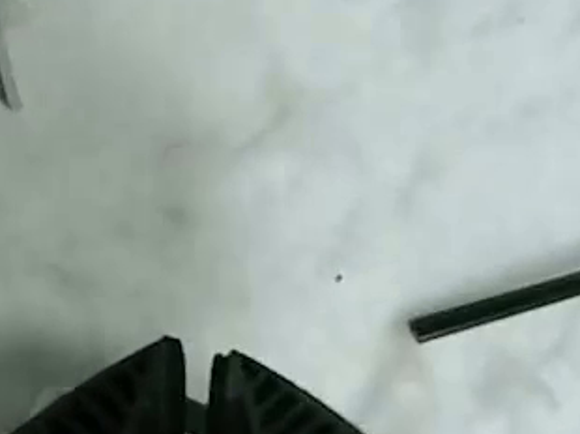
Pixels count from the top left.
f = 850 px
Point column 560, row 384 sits 152 millimetres from the camera.
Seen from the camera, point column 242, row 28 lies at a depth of 143 millimetres.
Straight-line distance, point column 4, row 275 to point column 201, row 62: 48 millimetres.
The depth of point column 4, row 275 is 134 millimetres.
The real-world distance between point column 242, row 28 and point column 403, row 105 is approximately 30 millimetres.
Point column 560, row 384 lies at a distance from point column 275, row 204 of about 59 millimetres.
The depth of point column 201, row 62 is 141 millimetres.
